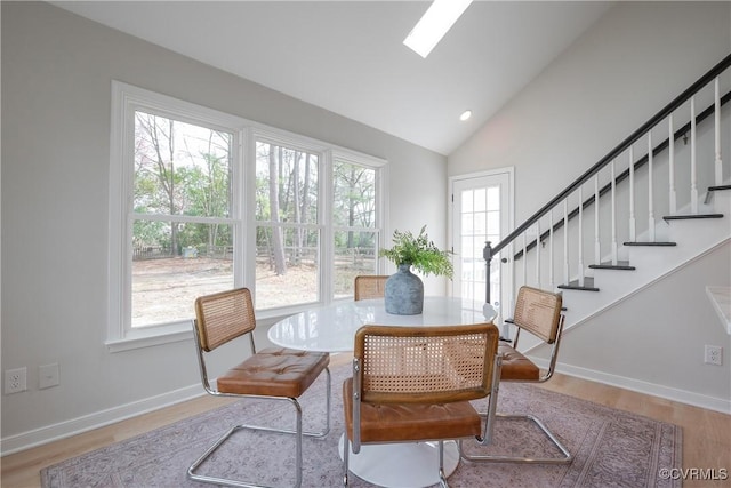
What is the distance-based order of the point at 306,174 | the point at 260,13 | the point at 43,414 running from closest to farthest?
the point at 43,414, the point at 260,13, the point at 306,174

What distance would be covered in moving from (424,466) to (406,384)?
32.2 inches

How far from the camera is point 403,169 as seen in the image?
13.3 feet

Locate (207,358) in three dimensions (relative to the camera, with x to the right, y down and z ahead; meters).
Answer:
(-1.15, 0.83, 2.46)

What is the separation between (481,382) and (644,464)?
1.30 metres

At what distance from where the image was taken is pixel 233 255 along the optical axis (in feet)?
8.84

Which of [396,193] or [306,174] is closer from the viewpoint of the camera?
[306,174]

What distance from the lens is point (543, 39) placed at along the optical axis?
3.40 meters

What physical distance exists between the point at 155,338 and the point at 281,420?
0.98 meters

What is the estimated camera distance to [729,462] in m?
1.71

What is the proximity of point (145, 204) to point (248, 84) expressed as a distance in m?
1.21

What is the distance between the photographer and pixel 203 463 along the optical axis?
5.53 feet

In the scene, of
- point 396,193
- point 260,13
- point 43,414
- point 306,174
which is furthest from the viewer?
point 396,193

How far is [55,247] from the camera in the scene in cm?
187

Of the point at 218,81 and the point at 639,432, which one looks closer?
the point at 639,432

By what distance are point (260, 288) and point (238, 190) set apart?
2.71 ft

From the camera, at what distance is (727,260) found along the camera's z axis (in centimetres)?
227

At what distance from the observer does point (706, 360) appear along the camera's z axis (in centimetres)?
237

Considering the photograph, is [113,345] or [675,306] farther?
[675,306]

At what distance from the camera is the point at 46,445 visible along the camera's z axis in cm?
182

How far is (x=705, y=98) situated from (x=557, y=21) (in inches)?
56.9

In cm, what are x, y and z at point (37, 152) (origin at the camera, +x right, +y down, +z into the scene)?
(-176, -49, 181)

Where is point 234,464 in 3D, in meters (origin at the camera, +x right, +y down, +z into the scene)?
(-0.65, 1.10, 1.69)
